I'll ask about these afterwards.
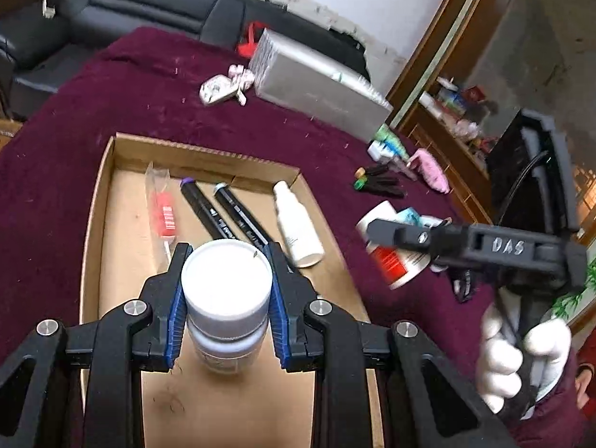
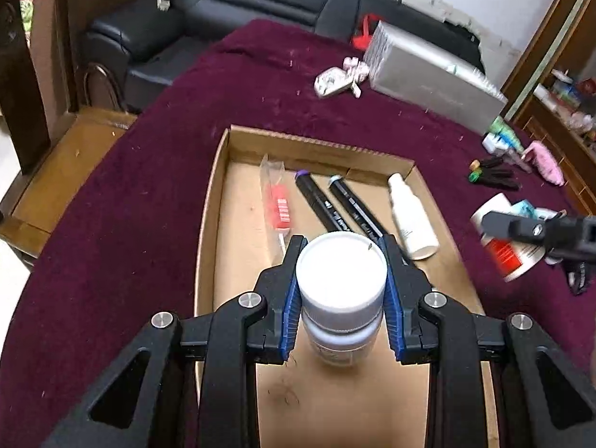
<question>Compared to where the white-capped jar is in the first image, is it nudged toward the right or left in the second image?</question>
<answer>Right.</answer>
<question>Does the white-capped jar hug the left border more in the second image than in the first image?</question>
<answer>No.</answer>
